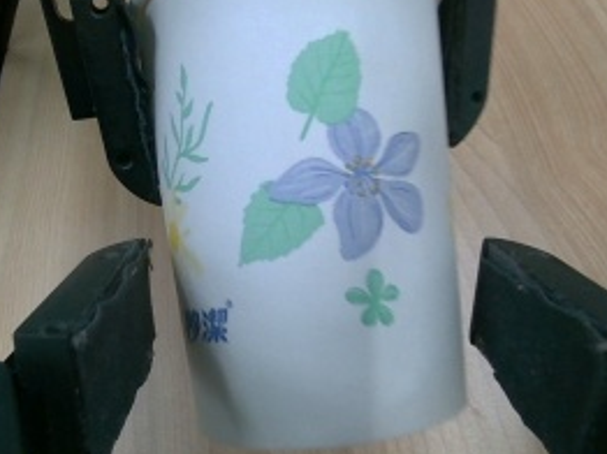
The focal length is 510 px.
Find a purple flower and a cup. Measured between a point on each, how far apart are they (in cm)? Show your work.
Purple flower: pixel (374, 193), depth ≈ 8.1 cm
Cup: pixel (293, 56), depth ≈ 8.0 cm
Difference across the image ≈ 2.5 cm
Depth difference = 8.1 - 8.0 = 0.1 cm
Straight-line distance = √(difference across the image² + depth difference²) = √(2.5² + 0.1²) = 2.5 cm
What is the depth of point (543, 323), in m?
0.075
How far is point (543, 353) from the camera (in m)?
0.075
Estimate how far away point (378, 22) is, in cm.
8.1
